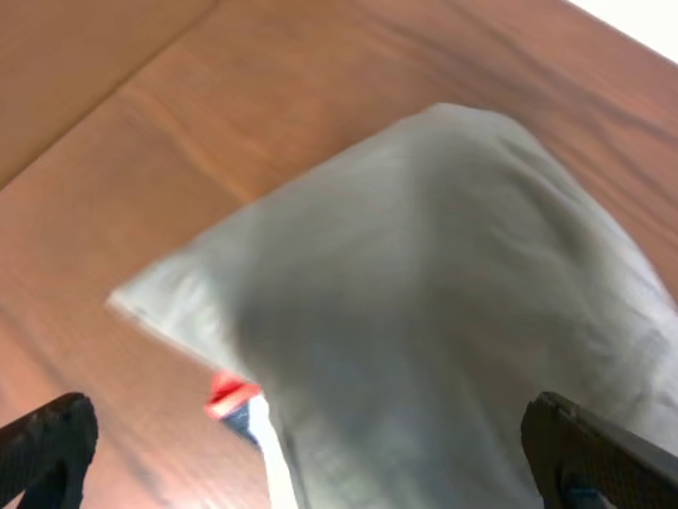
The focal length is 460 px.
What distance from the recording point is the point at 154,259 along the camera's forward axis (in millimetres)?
352

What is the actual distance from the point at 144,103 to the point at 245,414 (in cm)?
27.9

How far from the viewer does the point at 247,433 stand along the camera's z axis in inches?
12.29

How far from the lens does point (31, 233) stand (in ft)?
1.16

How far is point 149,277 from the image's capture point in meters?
0.34

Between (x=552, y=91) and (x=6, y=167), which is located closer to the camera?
(x=6, y=167)

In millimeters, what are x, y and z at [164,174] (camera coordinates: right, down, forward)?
(-146, -67, 375)

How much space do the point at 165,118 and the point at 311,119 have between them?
0.417ft

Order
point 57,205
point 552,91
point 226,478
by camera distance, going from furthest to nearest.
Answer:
point 552,91
point 57,205
point 226,478

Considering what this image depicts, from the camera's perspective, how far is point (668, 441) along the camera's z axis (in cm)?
31.9

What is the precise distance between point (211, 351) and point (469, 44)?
13.96 inches

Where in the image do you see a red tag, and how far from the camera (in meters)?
(233, 393), 0.312 meters

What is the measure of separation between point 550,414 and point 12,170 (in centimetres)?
43.8

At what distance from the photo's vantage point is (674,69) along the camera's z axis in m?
0.43

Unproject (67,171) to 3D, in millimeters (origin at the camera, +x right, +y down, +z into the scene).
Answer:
(-229, -70, 372)

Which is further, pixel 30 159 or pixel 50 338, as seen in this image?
pixel 30 159

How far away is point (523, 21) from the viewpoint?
442mm

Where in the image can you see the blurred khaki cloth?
(465, 283)

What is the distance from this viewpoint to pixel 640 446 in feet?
0.23
